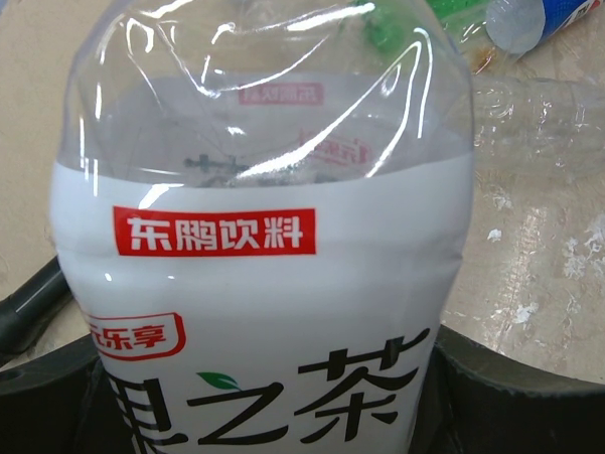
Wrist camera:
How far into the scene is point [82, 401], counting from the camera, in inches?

It's about 3.0 in away.

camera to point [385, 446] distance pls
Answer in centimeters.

Point [385, 446] sits about 7.8 cm away.

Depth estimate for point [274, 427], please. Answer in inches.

Estimated at 2.8 in.

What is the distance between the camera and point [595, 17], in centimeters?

Depth: 31.7 cm.

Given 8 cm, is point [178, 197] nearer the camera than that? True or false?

True

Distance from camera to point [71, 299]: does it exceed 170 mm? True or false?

True

